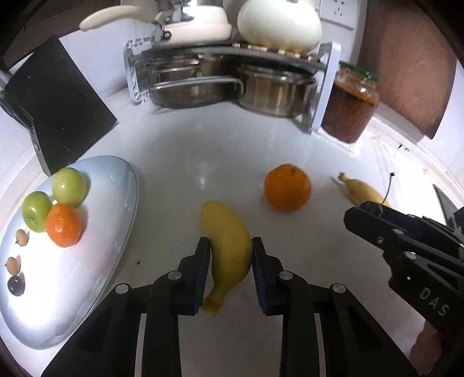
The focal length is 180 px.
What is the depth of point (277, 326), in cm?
10.7
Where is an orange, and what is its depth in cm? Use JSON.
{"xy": [287, 185], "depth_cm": 15.5}
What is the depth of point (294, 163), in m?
0.226
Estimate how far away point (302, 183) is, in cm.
15.6
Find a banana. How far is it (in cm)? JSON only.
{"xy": [360, 191], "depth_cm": 17.1}
